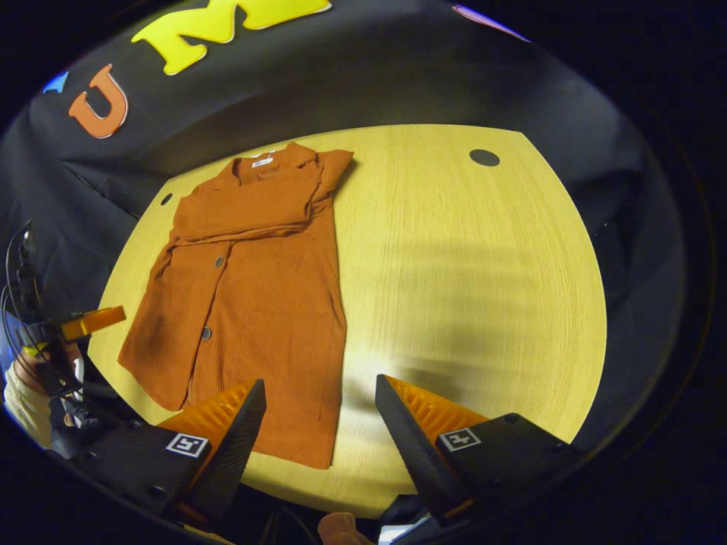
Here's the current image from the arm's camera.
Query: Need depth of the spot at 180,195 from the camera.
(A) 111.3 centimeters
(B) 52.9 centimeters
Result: B
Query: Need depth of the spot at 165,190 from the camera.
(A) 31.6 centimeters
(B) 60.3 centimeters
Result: B
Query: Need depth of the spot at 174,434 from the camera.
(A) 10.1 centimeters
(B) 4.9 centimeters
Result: B
